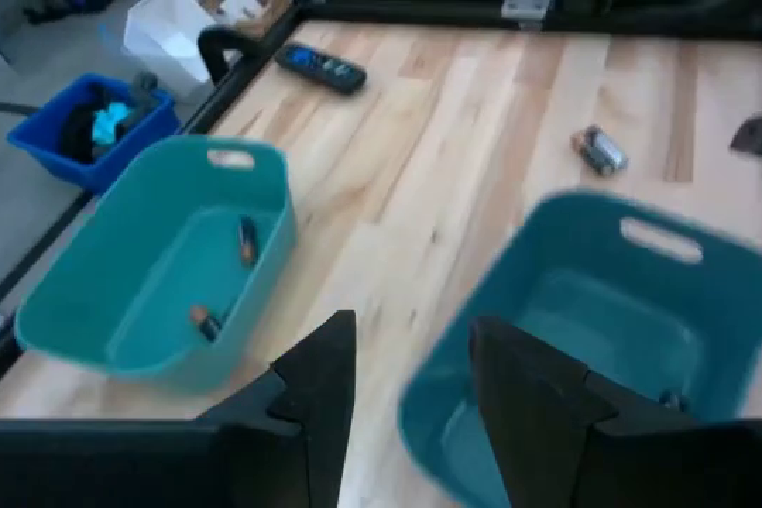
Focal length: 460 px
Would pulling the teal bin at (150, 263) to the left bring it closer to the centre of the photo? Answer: No
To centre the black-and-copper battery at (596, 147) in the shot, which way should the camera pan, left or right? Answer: Right
